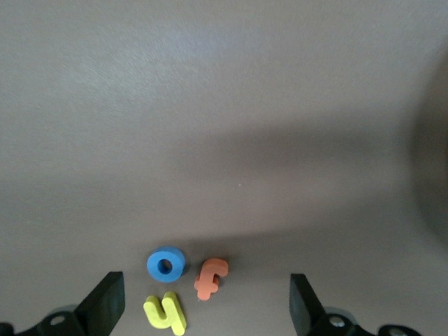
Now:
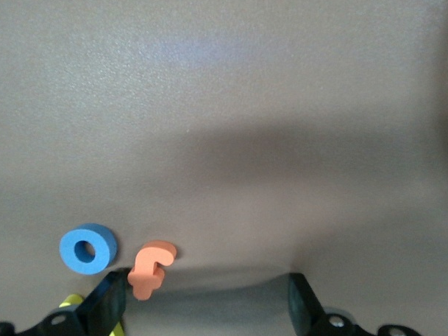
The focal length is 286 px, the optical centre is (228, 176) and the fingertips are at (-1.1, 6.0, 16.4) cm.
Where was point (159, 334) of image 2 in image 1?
[213, 324]
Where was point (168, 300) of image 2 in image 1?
[221, 300]
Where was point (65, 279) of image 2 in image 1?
[145, 284]
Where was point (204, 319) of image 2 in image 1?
[245, 313]
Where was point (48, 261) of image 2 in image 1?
[133, 272]
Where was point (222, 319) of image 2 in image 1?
[257, 312]
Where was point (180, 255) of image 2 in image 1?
[231, 268]
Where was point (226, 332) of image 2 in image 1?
[260, 322]
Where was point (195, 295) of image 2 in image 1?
[239, 295]
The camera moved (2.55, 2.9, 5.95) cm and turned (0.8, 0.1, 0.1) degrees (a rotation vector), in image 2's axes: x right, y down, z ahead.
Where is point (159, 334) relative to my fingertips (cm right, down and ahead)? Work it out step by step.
In image 1: (213, 324)
Lens distortion: small
With the camera's turn undone = (213, 324) rotated by (-0.8, -0.1, -0.1) degrees = (213, 329)
Shift in x = 213 - 159 = 54 px
Pixels from centre = 213 - 228 = -15 px
Depth = (focal length * move right - pixels from centre * move ahead) / shift = (286 * 2.55 - (-15) * 5.95) / 54 = (729.3 - (-89.25)) / 54 = 818.55 / 54 = 15.2 cm
Right of the camera = (x - centre x) * depth / focal length = (159 - 228) * 15.2 / 286 = -3.7 cm
Down from the camera = (y - centre y) * depth / focal length = (334 - 176) * 15.2 / 286 = 8.4 cm
From the fingertips = (right, down, depth) - fingertips = (-3.7, 8.4, 15.2) - (-1.1, 6.0, 16.4) = (-2.6, 2.4, -1.2) cm
Between the fingers? no
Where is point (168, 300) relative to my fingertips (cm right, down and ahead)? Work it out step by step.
In image 1: (221, 300)
Lens distortion: small
With the camera's turn undone = (221, 300) rotated by (-0.8, -0.1, -0.1) degrees = (221, 305)
Shift in x = 221 - 168 = 53 px
Pixels from centre = 221 - 228 = -7 px
Depth = (focal length * move right - pixels from centre * move ahead) / shift = (286 * 2.55 - (-7) * 5.95) / 53 = (729.3 - (-41.65)) / 53 = 770.95 / 53 = 14.5 cm
Right of the camera = (x - centre x) * depth / focal length = (168 - 228) * 14.5 / 286 = -3.0 cm
Down from the camera = (y - centre y) * depth / focal length = (300 - 176) * 14.5 / 286 = 6.3 cm
From the fingertips = (right, down, depth) - fingertips = (-3.0, 6.3, 14.5) - (-1.1, 6.0, 16.4) = (-1.9, 0.3, -1.9) cm
Between the fingers? yes
